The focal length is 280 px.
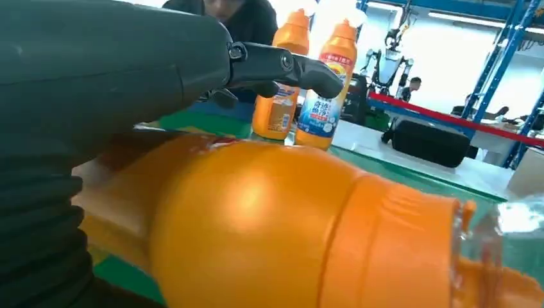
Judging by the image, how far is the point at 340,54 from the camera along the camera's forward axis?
0.524 metres

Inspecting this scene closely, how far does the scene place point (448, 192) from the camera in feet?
1.794

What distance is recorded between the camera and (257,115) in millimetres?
581

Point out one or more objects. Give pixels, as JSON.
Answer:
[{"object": "bottle", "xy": [276, 225]}]
